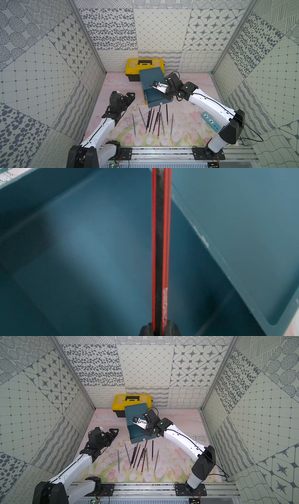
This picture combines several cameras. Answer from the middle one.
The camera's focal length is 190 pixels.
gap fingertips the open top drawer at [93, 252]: 9.6cm
